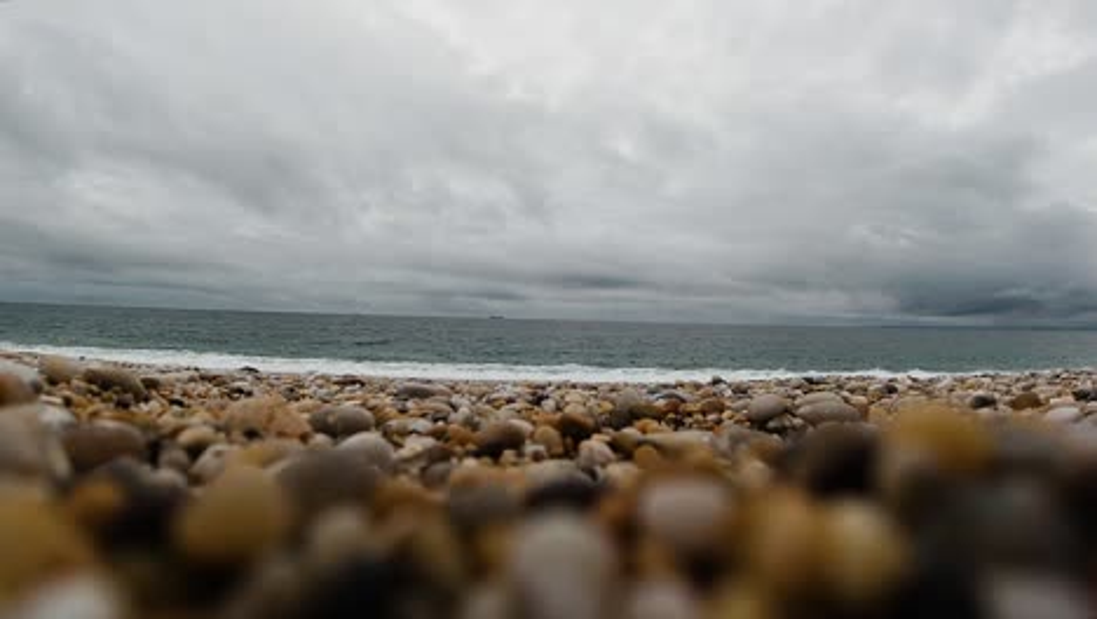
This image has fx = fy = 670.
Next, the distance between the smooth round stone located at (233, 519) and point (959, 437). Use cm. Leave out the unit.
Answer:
23.3
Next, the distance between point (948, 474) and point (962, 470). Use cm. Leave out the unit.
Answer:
0.6
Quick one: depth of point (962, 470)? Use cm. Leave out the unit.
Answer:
21.3
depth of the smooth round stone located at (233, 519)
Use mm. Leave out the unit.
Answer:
205
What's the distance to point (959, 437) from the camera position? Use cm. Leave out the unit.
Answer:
21.8
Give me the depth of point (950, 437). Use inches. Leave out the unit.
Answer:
8.6
